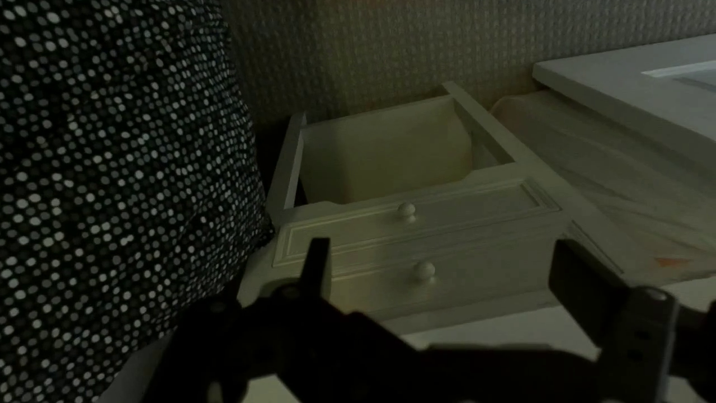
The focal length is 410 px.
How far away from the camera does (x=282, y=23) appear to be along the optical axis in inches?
31.23

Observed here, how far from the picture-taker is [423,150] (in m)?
0.81

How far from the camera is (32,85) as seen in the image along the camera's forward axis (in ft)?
0.76

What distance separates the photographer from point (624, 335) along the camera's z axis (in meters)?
0.09

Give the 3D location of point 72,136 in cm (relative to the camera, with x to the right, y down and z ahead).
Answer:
(-17.2, -4.0, 24.6)

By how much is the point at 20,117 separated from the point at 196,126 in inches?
4.14

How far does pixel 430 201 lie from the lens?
47.4cm

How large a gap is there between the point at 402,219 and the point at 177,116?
0.25 m

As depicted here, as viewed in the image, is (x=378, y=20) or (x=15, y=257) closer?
(x=15, y=257)

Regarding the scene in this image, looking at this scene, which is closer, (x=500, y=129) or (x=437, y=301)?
(x=437, y=301)

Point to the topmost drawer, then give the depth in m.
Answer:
[470, 207], 0.447 m

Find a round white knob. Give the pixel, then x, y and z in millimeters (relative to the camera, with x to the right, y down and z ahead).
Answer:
(424, 271), at (55, 59, 353)

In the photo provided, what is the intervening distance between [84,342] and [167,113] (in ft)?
0.52

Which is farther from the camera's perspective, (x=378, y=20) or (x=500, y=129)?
(x=378, y=20)

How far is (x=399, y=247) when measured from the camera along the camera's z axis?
1.349 ft

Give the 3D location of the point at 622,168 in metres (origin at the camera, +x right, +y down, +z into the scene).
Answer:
(0.363, -0.048, 0.569)

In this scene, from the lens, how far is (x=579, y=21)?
81.8 cm

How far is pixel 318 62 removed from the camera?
2.731 feet

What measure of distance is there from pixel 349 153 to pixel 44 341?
615mm
